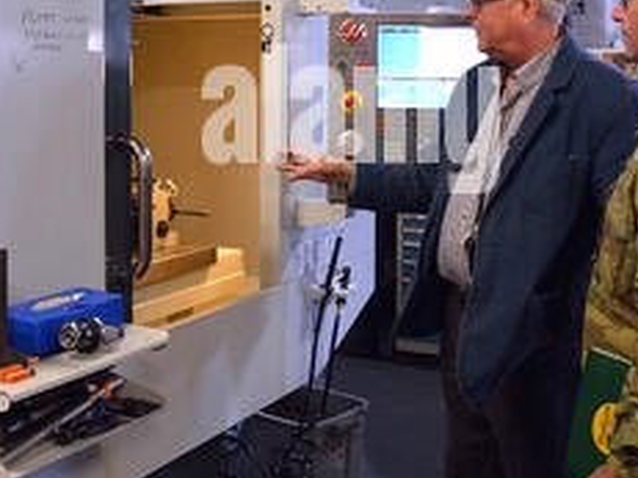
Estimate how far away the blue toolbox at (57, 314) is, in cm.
151.8
